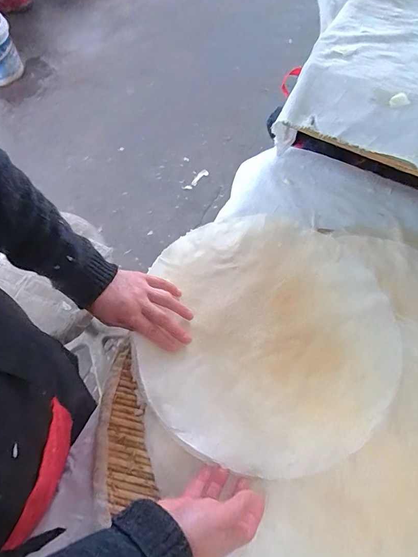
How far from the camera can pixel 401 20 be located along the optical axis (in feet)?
1.97

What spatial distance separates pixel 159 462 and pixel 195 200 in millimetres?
1216

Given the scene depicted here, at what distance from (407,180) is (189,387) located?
0.53m

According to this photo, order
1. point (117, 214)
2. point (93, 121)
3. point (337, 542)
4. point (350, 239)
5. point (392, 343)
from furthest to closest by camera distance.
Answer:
1. point (93, 121)
2. point (117, 214)
3. point (350, 239)
4. point (392, 343)
5. point (337, 542)

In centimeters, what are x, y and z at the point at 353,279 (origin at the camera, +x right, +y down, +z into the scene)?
(21.7, 0.0, 54.2)

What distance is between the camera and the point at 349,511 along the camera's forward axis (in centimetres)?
43.0

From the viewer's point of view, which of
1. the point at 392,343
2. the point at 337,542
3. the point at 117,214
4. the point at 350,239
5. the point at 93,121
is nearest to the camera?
the point at 337,542

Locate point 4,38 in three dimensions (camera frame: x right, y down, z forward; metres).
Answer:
(-1.072, -1.262, 1.783)

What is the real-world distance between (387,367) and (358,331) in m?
0.06

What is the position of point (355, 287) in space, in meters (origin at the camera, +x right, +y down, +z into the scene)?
(0.217, 0.012, 0.535)

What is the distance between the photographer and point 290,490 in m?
0.44

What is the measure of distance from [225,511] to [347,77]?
22.17 inches

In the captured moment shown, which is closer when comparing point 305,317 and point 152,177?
point 305,317

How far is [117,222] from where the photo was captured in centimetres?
149.8

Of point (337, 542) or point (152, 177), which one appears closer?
point (337, 542)

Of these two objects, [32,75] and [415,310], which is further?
[32,75]

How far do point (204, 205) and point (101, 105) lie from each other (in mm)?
986

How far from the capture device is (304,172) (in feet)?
2.18

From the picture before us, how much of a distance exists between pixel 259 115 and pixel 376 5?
118.5 centimetres

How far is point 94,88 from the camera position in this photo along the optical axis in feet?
6.55

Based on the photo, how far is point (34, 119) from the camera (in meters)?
1.84

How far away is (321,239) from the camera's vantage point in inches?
22.70

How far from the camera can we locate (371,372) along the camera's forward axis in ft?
1.58
